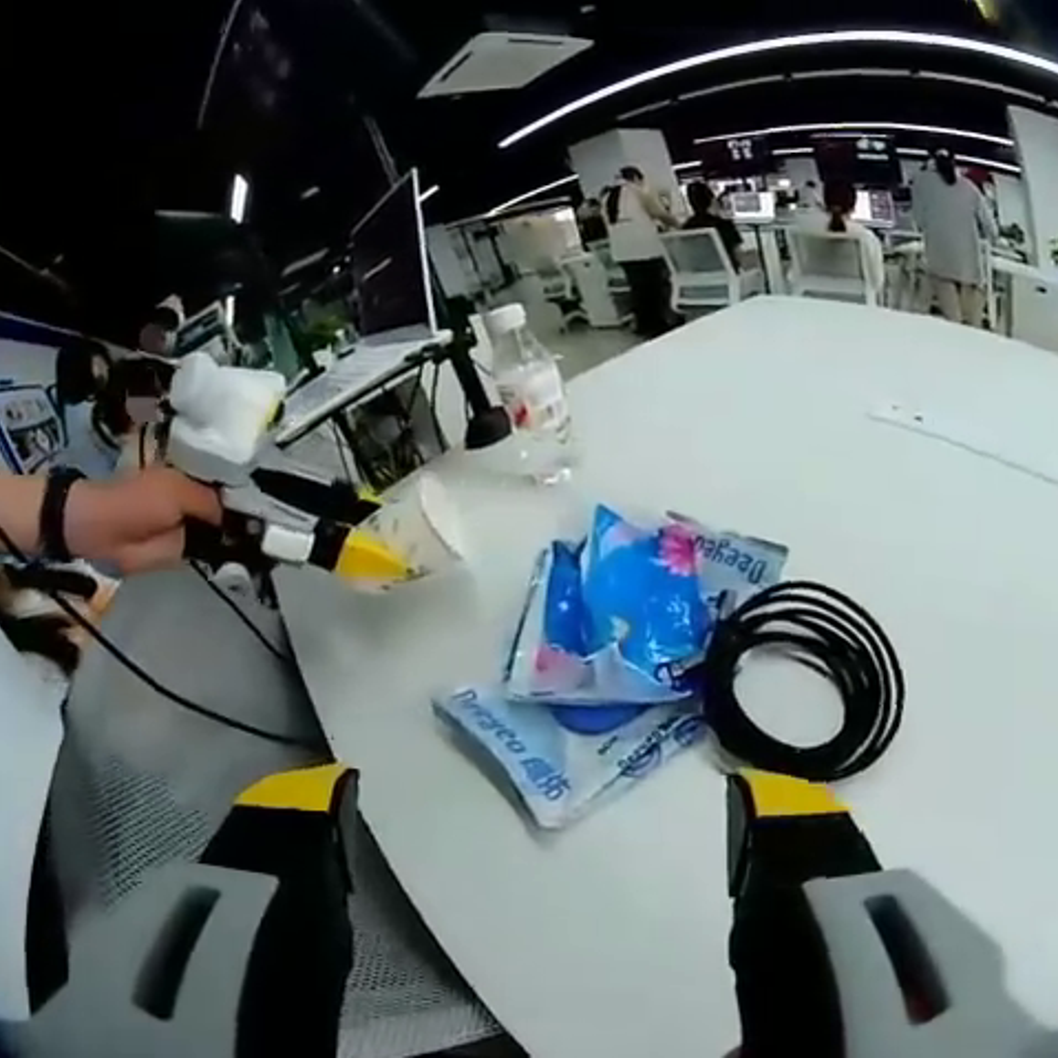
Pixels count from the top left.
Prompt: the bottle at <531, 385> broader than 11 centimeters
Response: no

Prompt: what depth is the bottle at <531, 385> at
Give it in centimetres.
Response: 39.6

